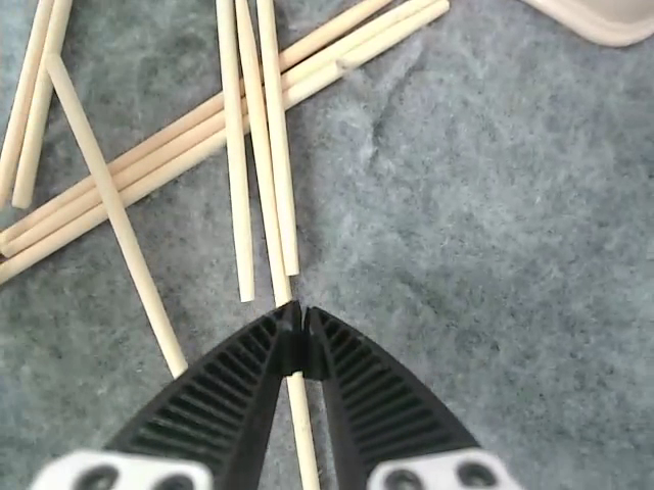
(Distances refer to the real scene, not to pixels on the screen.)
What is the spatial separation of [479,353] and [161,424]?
105mm

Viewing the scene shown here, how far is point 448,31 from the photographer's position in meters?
0.163

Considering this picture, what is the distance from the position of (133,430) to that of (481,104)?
142 millimetres

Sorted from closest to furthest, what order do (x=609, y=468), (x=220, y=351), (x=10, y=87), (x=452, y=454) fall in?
1. (x=452, y=454)
2. (x=220, y=351)
3. (x=609, y=468)
4. (x=10, y=87)

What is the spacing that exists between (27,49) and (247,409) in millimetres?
166

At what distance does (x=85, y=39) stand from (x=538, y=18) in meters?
0.164

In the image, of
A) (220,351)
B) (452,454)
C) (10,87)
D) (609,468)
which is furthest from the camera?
(10,87)

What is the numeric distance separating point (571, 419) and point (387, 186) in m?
0.098

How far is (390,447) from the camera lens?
0.084 meters

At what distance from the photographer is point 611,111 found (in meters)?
0.157

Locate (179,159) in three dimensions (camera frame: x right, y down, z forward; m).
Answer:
(-0.055, -0.030, 0.161)

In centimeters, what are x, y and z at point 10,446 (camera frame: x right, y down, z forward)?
(-11.5, 7.0, 16.0)

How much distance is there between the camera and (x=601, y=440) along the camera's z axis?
0.150 meters

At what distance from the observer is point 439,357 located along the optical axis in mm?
155

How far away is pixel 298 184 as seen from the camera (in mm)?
162

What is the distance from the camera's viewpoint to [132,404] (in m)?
0.158

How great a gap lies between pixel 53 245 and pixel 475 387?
0.152 metres

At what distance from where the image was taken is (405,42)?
163 millimetres

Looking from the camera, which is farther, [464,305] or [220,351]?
[464,305]

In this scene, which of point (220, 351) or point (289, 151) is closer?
point (220, 351)

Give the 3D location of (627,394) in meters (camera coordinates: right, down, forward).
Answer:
(0.095, 0.049, 0.151)

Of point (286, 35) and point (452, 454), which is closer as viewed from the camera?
point (452, 454)

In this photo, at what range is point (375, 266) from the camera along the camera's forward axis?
158 mm
